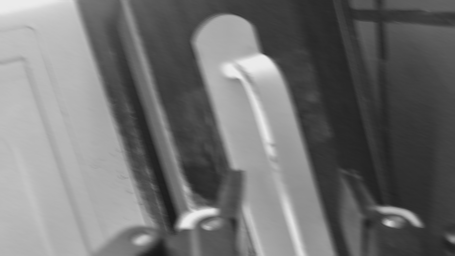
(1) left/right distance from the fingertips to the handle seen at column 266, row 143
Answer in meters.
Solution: left by 0.010 metres
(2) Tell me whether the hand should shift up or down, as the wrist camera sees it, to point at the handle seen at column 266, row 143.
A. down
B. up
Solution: B. up
